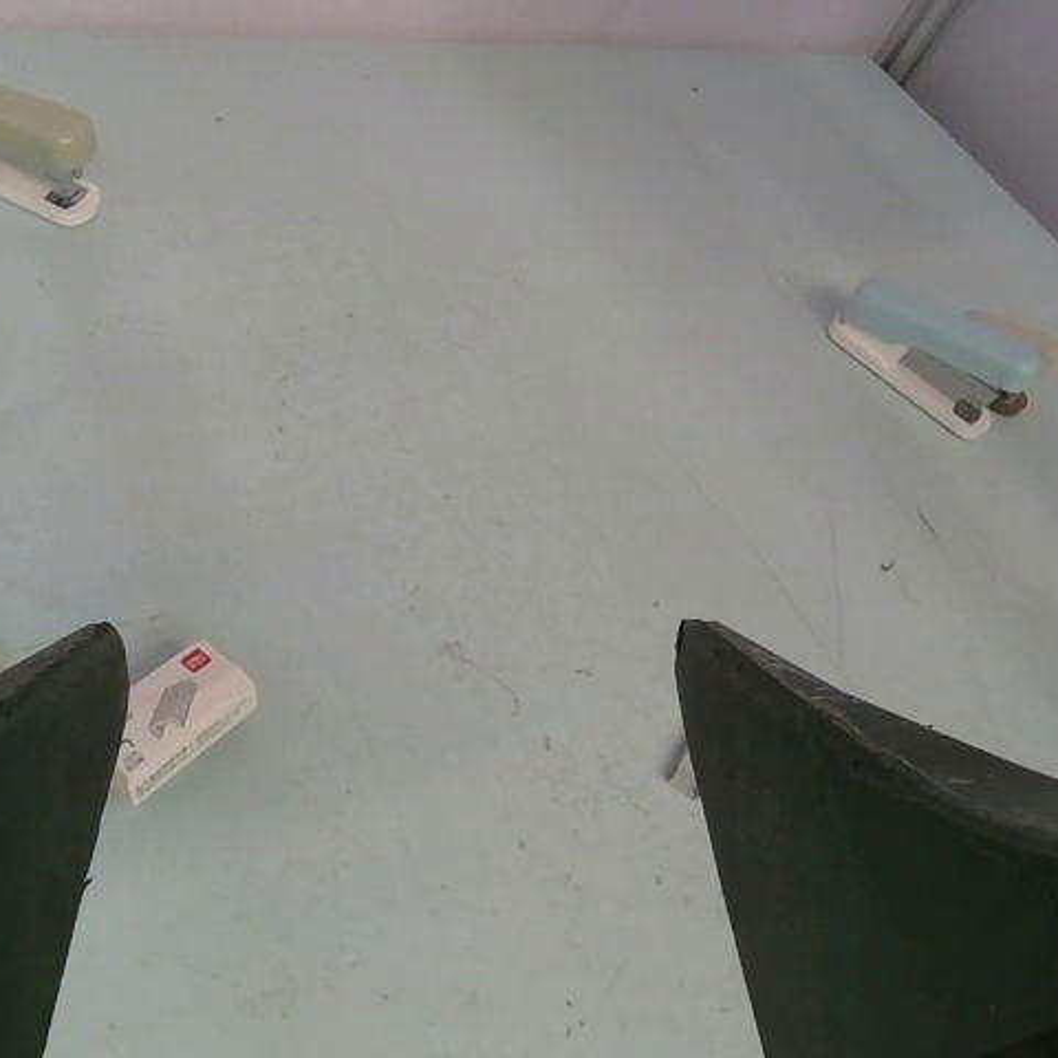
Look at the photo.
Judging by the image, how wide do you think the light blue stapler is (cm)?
5.5 cm
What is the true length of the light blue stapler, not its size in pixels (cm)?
10.7 cm
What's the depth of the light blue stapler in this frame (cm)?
51.9 cm
